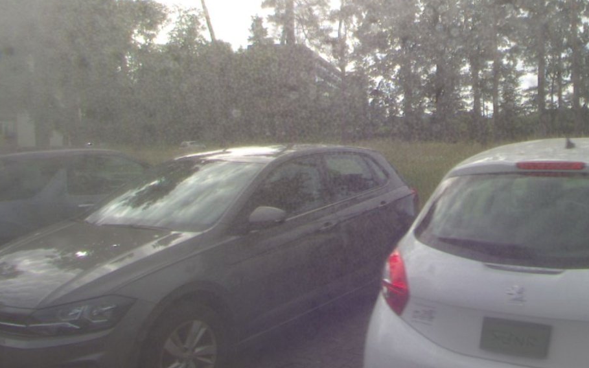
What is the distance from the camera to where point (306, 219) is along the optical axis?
4.67 metres

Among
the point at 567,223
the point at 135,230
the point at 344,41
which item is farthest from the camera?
the point at 344,41

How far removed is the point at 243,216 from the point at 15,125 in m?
72.6

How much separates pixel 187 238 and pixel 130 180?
1453 mm

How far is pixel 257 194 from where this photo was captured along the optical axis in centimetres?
452

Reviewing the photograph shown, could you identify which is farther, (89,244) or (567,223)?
(89,244)

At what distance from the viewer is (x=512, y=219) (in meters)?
2.85

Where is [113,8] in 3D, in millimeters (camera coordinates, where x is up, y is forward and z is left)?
(8089, 31287, 8527)

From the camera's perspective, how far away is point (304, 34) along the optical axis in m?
61.2

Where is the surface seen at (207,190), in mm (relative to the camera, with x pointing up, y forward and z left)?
(-47, 5904, 774)

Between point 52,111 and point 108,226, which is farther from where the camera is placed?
point 52,111

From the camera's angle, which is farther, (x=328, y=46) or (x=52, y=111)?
(x=328, y=46)

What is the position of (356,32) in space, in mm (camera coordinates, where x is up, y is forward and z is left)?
(12499, 53878, -5286)

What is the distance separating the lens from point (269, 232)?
4470 mm

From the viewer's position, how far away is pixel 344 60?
2112 inches

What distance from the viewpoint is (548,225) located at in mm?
2709

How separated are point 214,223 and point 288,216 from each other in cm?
49

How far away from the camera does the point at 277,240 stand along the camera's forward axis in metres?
4.43

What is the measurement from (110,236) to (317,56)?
5752 centimetres

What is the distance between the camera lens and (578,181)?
264cm

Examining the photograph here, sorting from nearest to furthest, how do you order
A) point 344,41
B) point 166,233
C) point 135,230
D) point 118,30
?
point 166,233, point 135,230, point 118,30, point 344,41

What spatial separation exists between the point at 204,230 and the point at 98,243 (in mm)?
640

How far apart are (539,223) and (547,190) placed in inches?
5.8
